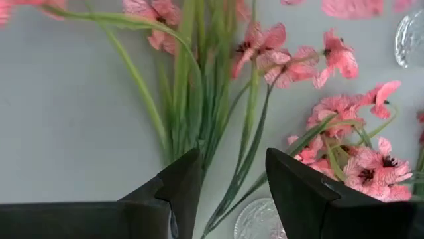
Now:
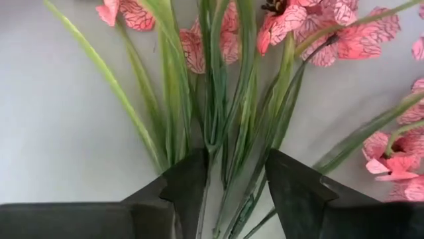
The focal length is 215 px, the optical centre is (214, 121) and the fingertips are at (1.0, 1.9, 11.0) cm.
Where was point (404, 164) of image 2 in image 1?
[309, 154]
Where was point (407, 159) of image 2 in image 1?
[310, 152]
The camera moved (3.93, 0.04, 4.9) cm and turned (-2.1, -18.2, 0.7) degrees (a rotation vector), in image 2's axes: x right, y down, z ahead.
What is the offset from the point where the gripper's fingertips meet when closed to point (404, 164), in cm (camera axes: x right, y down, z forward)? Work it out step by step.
In image 1: (309, 154)
Lens distortion: small
Without the rotation = (309, 154) rotated by (2.1, 18.2, -0.7) degrees = (407, 151)
Disparity in y = 151 - 164 = -13 px
Pixels from centre = 151 - 121 = 30 px
Depth = (focal length * move down - pixels from centre * move ahead) / disparity = (215 * 0.04 - 30 * 4.9) / (-13) = (8.6 - 147) / (-13) = -138.4 / (-13) = 10.6 cm
Right of the camera = (x - centre x) * depth / focal length = (404 - 214) * 10.6 / 215 = 9.4 cm
Down from the camera = (y - centre y) * depth / focal length = (164 - 121) * 10.6 / 215 = 2.1 cm
Offset = (right, down, depth) - fingertips = (9.4, 2.1, 10.6) - (1.0, 1.9, 11.0) = (8.4, 0.2, -0.4) cm
Between the fingers? no
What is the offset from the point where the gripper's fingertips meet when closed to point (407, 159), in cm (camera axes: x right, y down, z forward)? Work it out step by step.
In image 1: (310, 152)
Lens distortion: small
Without the rotation = (310, 152) rotated by (2.1, 18.2, -0.7) degrees = (409, 148)
Disparity in y = 148 - 159 = -11 px
Pixels from centre = 148 - 121 = 27 px
Depth = (focal length * move down - pixels from centre * move ahead) / disparity = (215 * 0.04 - 27 * 4.9) / (-11) = (8.6 - 132.3) / (-11) = -123.7 / (-11) = 11.2 cm
Right of the camera = (x - centre x) * depth / focal length = (407 - 214) * 11.2 / 215 = 10.1 cm
Down from the camera = (y - centre y) * depth / focal length = (159 - 121) * 11.2 / 215 = 2.0 cm
Offset = (right, down, depth) - fingertips = (10.1, 2.0, 11.2) - (1.0, 1.9, 11.0) = (9.1, 0.1, 0.2) cm
Between the fingers? no
